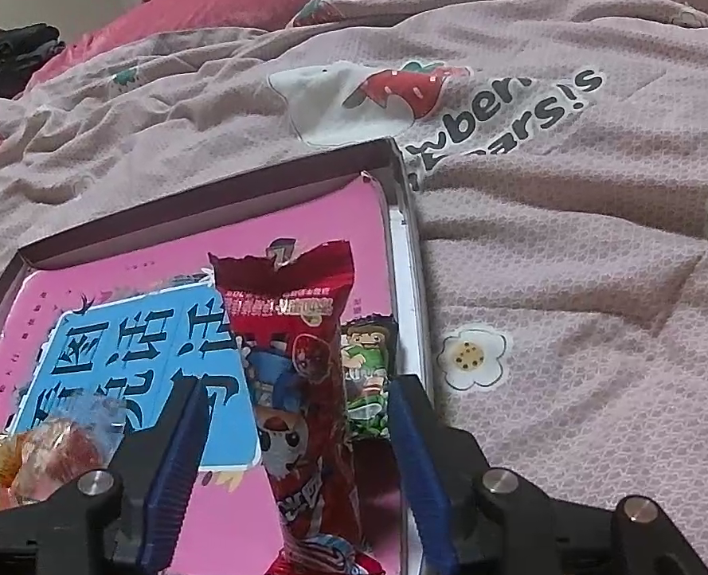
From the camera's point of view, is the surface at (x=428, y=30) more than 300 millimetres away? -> Yes
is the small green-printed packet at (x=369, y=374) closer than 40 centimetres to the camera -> Yes
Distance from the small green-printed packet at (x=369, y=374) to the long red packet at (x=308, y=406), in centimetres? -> Somewhere around 5.1 centimetres.
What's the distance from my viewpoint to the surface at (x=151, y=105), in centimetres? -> Maybe 46.0 centimetres.
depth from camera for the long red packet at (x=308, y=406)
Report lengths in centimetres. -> 11.7 centimetres or so.
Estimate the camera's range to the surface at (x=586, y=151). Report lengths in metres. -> I'd say 0.221 metres.
